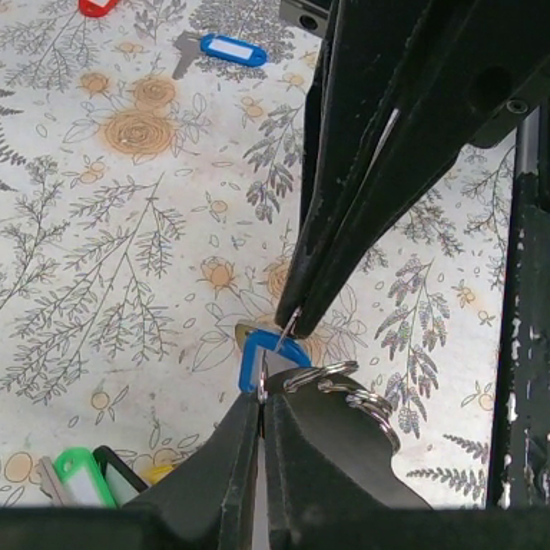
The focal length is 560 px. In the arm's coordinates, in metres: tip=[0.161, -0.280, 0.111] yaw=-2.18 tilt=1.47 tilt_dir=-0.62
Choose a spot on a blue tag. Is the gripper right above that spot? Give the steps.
Blue tag: pixel (292, 355)
Where the gripper would land: (235, 509)
Gap right in the image ≈ 0.011 m
Gap up in the image ≈ 0.020 m
Image right, in the arm's axes = (cos(yaw), sin(yaw)) = (cos(-2.18), sin(-2.18)) = (-0.572, -0.820)
Image up, in the arm's axes = (-sin(yaw), cos(yaw)) = (0.820, -0.572)
Move = gap right * image right + gap up * image up = 0.011 * (-0.572, -0.820) + 0.020 * (0.820, -0.572) = (0.010, -0.020) m
New position = tip + move = (0.161, -0.280) + (0.010, -0.020) = (0.171, -0.300) m
Distance to move = sqrt(0.010^2 + (-0.020)^2) = 0.022 m
Lined up (within 0.02 m)? 0.022 >= 0.02, so no
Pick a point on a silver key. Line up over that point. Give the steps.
Silver key: pixel (188, 40)
Where the gripper would land: (235, 509)
Gap right in the image ≈ -0.047 m
Gap up in the image ≈ 0.327 m
Image right, in the arm's axes = (cos(yaw), sin(yaw)) = (cos(-2.18), sin(-2.18)) = (-0.572, -0.820)
Image up, in the arm's axes = (-sin(yaw), cos(yaw)) = (0.820, -0.572)
Move = gap right * image right + gap up * image up = -0.047 * (-0.572, -0.820) + 0.327 * (0.820, -0.572) = (0.295, -0.149) m
New position = tip + move = (0.161, -0.280) + (0.295, -0.149) = (0.456, -0.429) m
Distance to move = sqrt(0.295^2 + (-0.149)^2) = 0.330 m
Already lined up (within 0.02 m)? 0.330 >= 0.02, so no
